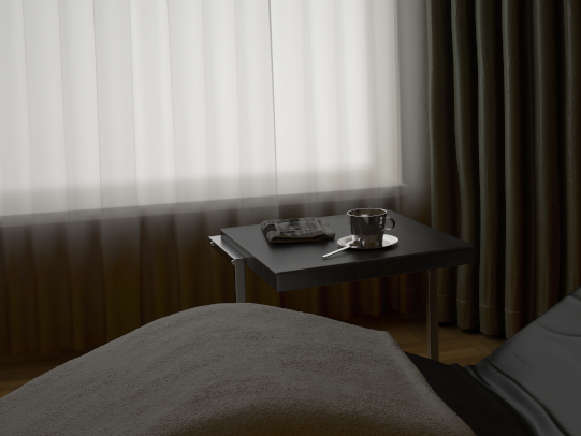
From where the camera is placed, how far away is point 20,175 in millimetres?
3106

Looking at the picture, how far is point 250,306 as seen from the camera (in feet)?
6.34

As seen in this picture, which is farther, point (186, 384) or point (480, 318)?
point (480, 318)

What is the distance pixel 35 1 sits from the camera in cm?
299

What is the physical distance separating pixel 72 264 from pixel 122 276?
16 cm

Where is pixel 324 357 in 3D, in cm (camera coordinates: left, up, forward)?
(-6, -24, 170)

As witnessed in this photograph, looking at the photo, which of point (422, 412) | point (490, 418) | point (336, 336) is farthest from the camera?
point (336, 336)

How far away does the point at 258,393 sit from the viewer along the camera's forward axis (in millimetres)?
1480

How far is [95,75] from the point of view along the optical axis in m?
3.08

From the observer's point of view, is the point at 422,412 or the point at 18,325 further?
the point at 18,325

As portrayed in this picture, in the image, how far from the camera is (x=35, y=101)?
304 cm

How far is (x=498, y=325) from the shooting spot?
3156 millimetres

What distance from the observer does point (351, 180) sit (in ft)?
10.7

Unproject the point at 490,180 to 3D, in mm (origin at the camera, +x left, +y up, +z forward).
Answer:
(-650, 118, 3060)

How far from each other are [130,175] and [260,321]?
55.4 inches

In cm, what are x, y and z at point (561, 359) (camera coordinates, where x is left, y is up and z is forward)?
(-54, -28, 190)

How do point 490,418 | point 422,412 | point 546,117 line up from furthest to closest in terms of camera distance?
point 546,117 > point 490,418 > point 422,412

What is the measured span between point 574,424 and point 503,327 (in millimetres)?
1490

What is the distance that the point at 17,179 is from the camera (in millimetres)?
3099

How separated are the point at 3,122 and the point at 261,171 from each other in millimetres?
823

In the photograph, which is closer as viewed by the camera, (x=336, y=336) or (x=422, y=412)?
(x=422, y=412)

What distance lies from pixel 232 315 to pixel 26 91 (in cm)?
150

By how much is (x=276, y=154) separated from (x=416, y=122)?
0.50 metres
